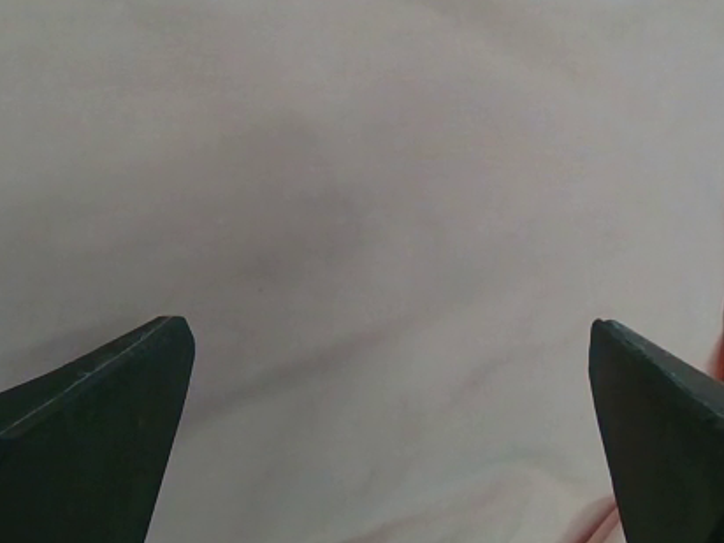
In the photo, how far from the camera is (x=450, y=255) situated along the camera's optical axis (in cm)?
22.8

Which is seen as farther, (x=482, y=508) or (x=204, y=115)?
(x=482, y=508)

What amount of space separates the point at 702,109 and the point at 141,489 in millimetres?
255

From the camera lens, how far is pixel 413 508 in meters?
0.231

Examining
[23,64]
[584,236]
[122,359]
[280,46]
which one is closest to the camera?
[122,359]

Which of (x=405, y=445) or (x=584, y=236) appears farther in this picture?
(x=584, y=236)

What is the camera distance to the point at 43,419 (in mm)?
96

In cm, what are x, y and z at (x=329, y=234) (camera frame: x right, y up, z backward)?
(-1.0, 1.1, -21.0)

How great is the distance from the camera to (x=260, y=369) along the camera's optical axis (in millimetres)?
206

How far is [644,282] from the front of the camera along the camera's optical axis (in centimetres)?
26.6

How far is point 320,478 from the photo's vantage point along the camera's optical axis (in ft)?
0.709

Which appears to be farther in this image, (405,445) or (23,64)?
(405,445)

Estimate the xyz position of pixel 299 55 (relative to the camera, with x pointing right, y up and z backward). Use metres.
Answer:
(-0.018, 0.064, -0.201)

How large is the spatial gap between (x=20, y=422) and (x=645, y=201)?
235 millimetres

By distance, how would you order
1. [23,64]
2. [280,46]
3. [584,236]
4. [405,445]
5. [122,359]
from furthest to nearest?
[584,236] > [405,445] > [280,46] > [23,64] > [122,359]

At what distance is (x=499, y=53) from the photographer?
22.9cm

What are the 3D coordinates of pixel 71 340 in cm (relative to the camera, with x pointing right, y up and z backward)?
(-7.4, -1.7, -18.4)

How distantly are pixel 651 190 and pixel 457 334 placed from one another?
0.103 m

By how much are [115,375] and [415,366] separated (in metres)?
0.125

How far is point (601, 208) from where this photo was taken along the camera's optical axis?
25.3 cm

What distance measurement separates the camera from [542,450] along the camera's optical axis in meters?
0.251

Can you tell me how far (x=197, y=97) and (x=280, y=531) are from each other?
0.423 feet

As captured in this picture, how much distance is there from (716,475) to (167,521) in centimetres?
15.7
